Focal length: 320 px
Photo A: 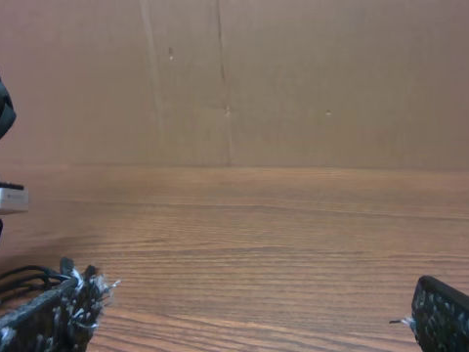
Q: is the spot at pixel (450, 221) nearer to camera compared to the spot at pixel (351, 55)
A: Yes.
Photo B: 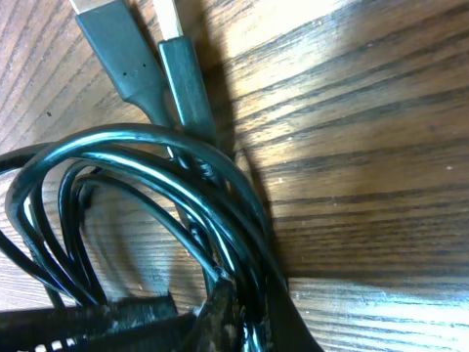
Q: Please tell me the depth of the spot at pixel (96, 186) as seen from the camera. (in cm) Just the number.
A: 14.8
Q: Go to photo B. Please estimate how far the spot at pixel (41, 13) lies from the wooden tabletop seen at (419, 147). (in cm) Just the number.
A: 13.8
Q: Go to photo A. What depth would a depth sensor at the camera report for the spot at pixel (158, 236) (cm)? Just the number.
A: 45.6
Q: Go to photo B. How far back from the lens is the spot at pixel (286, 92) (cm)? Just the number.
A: 7.8
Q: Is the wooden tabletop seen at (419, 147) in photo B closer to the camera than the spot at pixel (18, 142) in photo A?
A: Yes.
